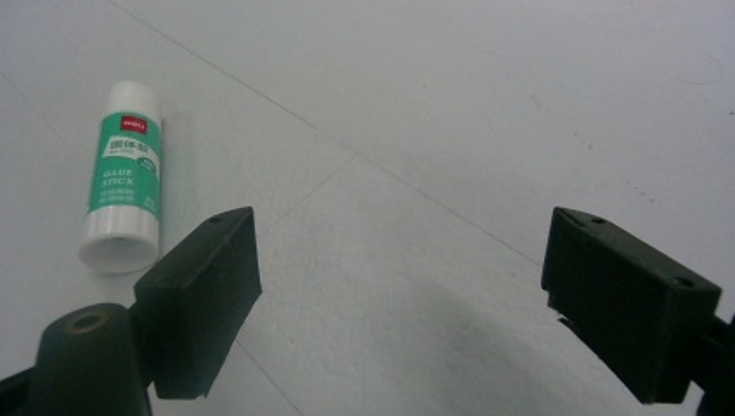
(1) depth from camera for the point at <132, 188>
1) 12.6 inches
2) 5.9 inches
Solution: 2
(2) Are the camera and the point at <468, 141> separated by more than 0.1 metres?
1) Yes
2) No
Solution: 1
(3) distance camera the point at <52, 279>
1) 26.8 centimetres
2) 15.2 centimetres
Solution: 2
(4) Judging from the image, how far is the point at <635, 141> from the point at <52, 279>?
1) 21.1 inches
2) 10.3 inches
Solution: 2
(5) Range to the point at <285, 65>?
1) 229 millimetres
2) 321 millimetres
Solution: 1
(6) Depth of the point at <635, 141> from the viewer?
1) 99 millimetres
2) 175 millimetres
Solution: 2
